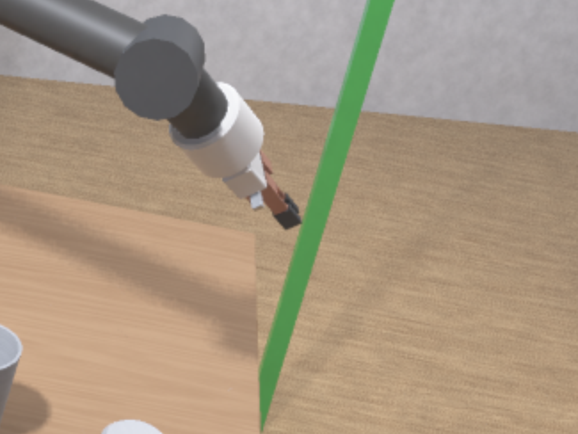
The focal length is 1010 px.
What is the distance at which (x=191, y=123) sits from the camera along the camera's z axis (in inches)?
33.59

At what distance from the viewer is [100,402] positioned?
0.990 metres

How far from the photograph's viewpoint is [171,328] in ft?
3.759

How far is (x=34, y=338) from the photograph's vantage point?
41.60 inches

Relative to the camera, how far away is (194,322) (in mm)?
1168
